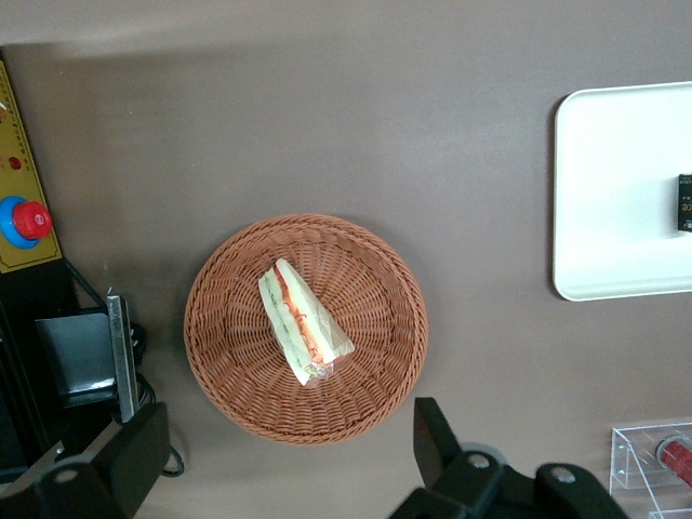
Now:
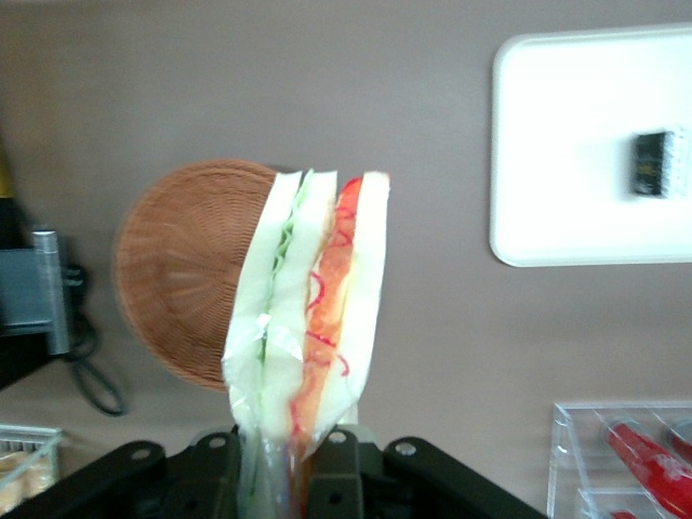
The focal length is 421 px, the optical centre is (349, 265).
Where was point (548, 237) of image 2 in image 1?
[604, 271]
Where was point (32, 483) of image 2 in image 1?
out of view
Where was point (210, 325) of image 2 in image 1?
[277, 377]
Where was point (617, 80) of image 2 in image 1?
[664, 126]
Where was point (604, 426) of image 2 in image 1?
[656, 445]
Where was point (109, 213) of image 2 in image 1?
[168, 268]
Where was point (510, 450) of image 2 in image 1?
hidden
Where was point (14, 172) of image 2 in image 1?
[65, 231]
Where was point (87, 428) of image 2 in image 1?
hidden
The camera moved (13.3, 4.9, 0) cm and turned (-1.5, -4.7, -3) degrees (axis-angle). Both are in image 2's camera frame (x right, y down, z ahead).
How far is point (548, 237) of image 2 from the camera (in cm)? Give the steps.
Same point in image 1: (604, 271)
Lens distortion: small
Corrected for the turn = (604, 271) rotated by (1.5, 4.7, 3) degrees = (653, 275)
Disparity in x = 653 − 548 = 105 px
Pixels from centre = 653 − 349 = 304 px
Depth = (focal length × move right − pixels from centre × move ahead) ÷ disparity = (421 × 13.3 − 304 × 0) ÷ 105 = (5599.3 − 0) ÷ 105 = 5599.3 ÷ 105 = 53.3 cm
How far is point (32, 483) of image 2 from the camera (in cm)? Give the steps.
Same point in image 1: out of view, so can't triangulate
Estimated depth ≈ 63.3 cm
